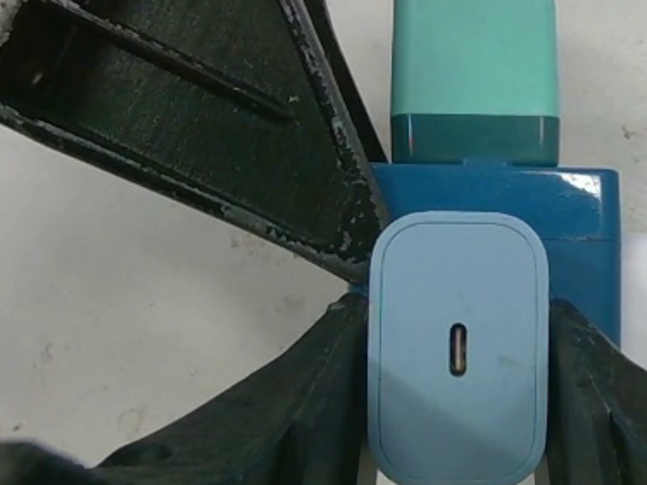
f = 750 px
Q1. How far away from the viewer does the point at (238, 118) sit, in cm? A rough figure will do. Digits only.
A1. 15

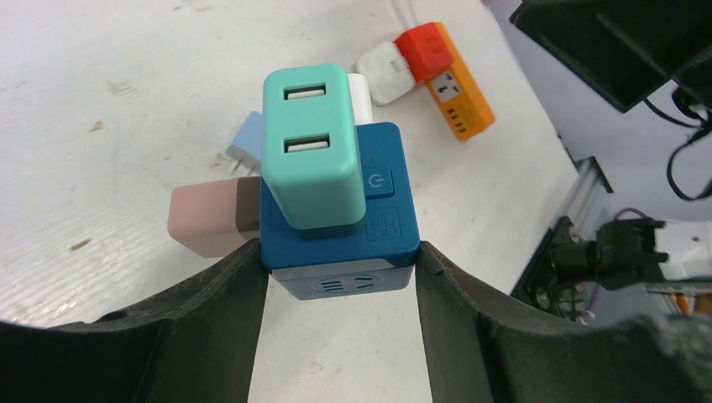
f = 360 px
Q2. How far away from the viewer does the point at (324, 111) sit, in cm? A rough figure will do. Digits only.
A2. 10

